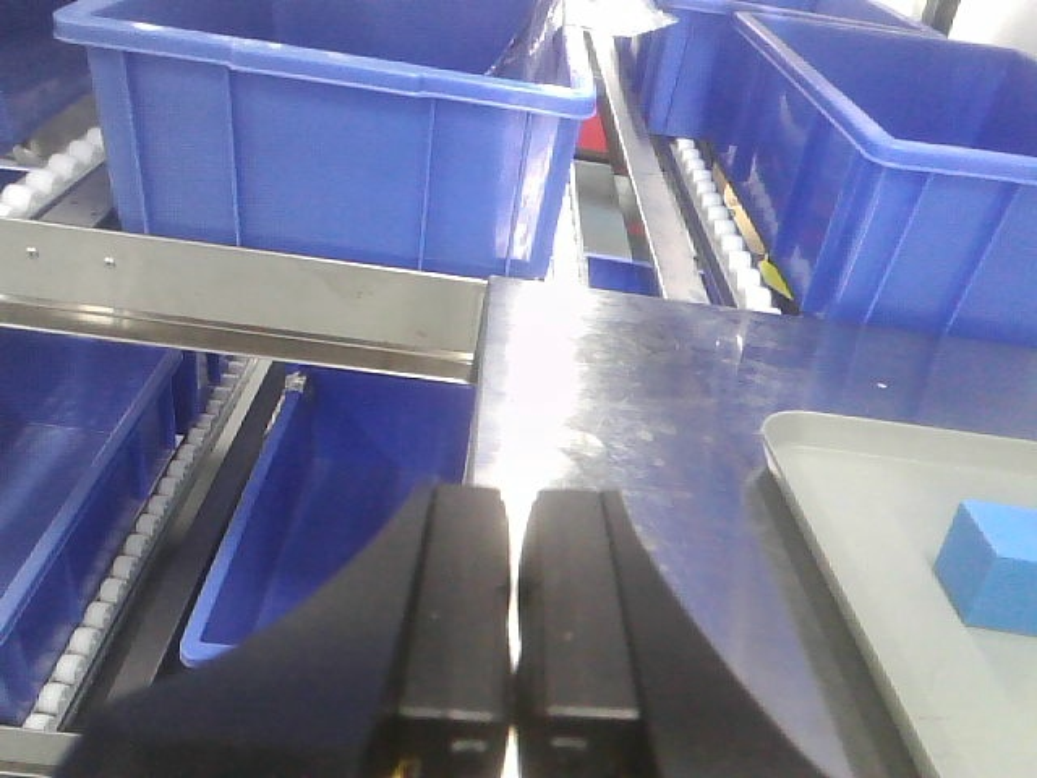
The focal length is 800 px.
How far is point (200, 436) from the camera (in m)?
1.19
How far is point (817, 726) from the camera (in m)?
0.26
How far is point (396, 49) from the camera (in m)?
0.84
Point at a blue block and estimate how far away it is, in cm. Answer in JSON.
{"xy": [992, 561], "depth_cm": 29.5}
